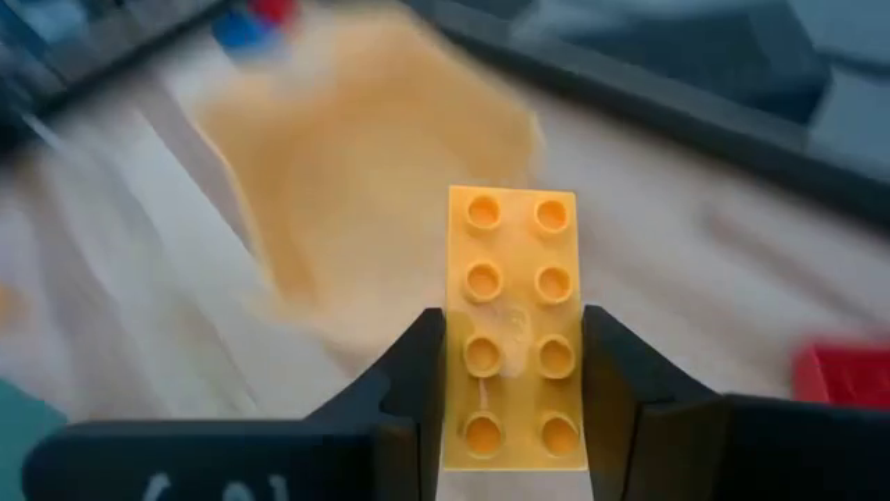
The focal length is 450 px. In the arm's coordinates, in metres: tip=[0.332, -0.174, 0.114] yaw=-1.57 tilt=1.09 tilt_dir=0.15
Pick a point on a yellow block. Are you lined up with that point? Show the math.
Yellow block: pixel (513, 327)
Where the gripper would land, going straight down: (495, 331)
Error right in the picture: about 0.006 m
Error up in the picture: about -0.007 m
Picture right, in the arm's axes = (cos(yaw), sin(yaw)) = (cos(-1.57), sin(-1.57)) = (0.001, -1.000)
Picture up, in the arm's axes = (-sin(yaw), cos(yaw)) = (1.000, 0.001)
Move = error right * picture right + error up * picture up = 0.006 * (0.001, -1.000) + (-0.007) * (1.000, 0.001) = (-0.007, -0.006) m
New position = tip + move = (0.332, -0.174) + (-0.007, -0.006) = (0.325, -0.180) m
Length of the move = sqrt((-0.007)^2 + (-0.006)^2) = 0.009 m
Lined up (within 0.02 m)? 0.009 < 0.02, so yes
